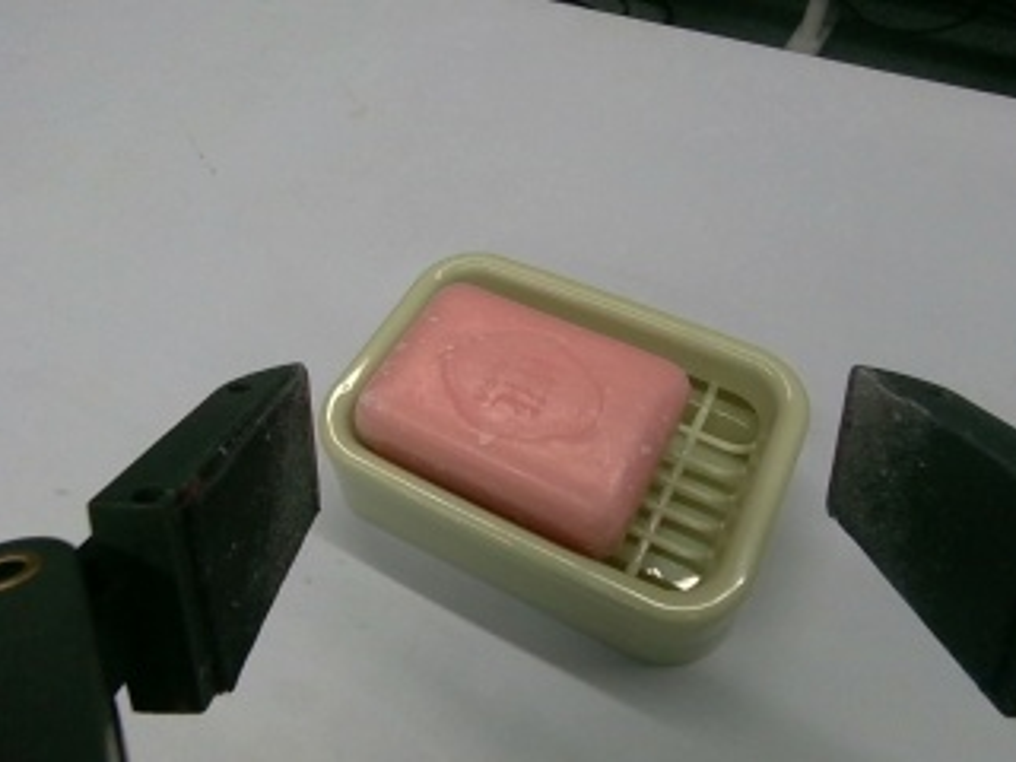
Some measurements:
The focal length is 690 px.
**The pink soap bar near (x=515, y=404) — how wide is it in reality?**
roughly 53 mm

